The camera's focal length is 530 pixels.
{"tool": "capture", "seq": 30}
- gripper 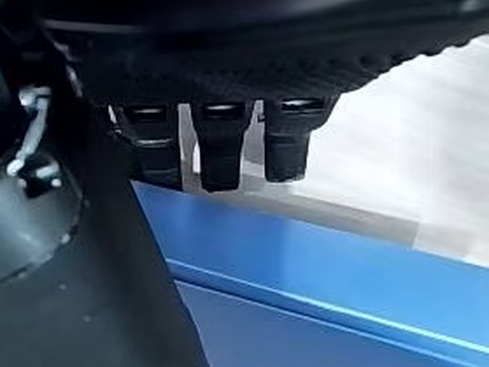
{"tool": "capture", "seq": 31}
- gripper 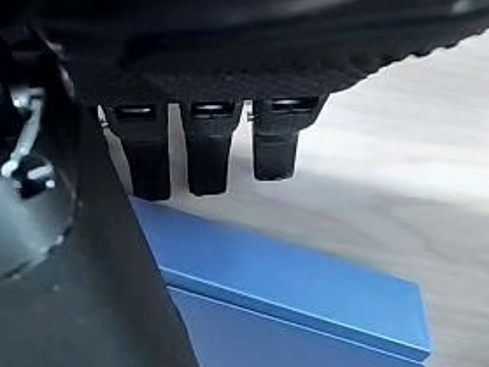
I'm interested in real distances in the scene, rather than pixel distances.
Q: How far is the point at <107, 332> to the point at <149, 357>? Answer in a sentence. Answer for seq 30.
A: The point at <107, 332> and the point at <149, 357> are 0.9 cm apart.
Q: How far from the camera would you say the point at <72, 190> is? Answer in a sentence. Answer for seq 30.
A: Seen from the camera, the point at <72, 190> lies at a depth of 5.8 cm.
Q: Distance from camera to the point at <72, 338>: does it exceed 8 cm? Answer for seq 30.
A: no
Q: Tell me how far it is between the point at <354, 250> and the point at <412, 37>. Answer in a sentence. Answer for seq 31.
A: The estimated distance from the point at <412, 37> to the point at <354, 250> is 15.7 cm.
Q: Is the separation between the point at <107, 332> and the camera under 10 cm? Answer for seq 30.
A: yes
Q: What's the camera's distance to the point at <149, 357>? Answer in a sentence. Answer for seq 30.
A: The point at <149, 357> is at a depth of 7.0 cm.
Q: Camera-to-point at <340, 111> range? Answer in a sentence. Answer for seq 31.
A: The point at <340, 111> appears at a camera distance of 17.6 cm.
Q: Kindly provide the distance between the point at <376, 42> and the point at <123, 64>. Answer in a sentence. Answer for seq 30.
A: The point at <376, 42> and the point at <123, 64> sit about 2.8 cm from each other.
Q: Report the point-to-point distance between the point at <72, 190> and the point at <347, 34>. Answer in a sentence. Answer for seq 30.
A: The direct distance between the point at <72, 190> and the point at <347, 34> works out to 3.4 cm.
